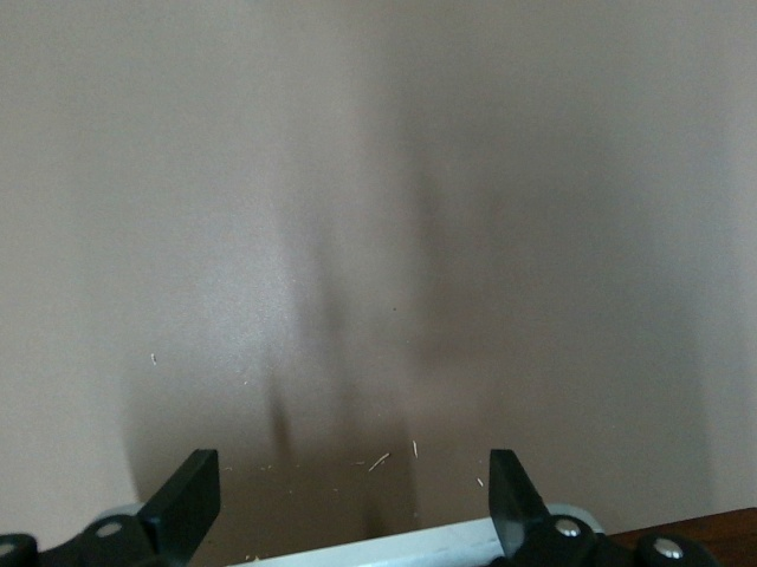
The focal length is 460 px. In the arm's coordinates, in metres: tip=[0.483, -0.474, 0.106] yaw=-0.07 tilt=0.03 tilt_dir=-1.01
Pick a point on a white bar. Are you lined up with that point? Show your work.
White bar: pixel (414, 546)
Going straight down, the gripper lands at: (361, 369)
Offset right in the image: about 0.020 m
Offset up in the image: about -0.021 m
Image right, in the arm's axes = (cos(yaw), sin(yaw)) = (cos(-0.07), sin(-0.07)) = (0.998, -0.070)
Image up, in the arm's axes = (-sin(yaw), cos(yaw)) = (0.070, 0.998)
Move = offset right * image right + offset up * image up = 0.020 * (0.998, -0.070) + (-0.021) * (0.070, 0.998) = (0.018, -0.022) m
Goal = tip + move = (0.483, -0.474) + (0.018, -0.022) = (0.501, -0.496) m
Distance to move = sqrt(0.018^2 + (-0.022)^2) = 0.028 m
Lined up (within 0.02 m)? 0.028 >= 0.02, so no
